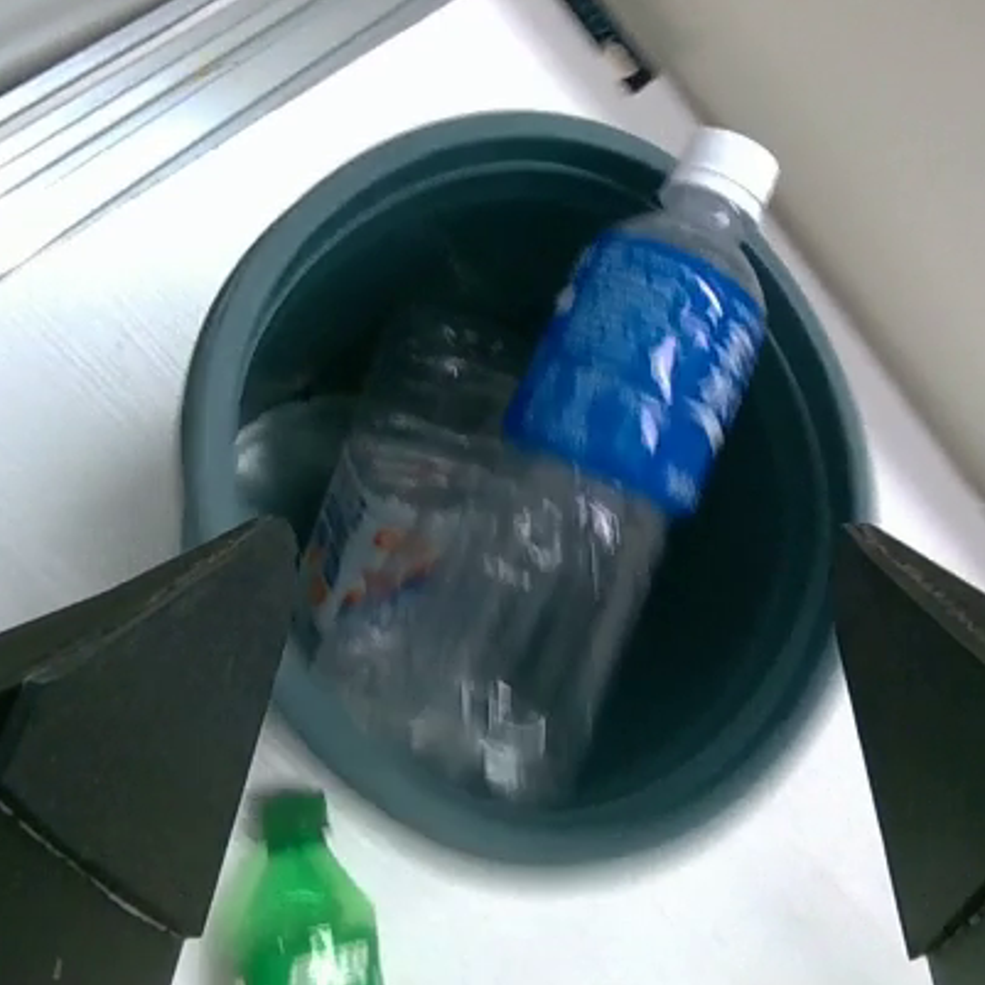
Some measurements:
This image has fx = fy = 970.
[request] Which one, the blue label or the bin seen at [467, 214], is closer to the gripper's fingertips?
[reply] The blue label.
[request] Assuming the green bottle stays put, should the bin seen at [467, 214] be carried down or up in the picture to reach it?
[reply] Down.
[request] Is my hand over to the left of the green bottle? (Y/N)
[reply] N.
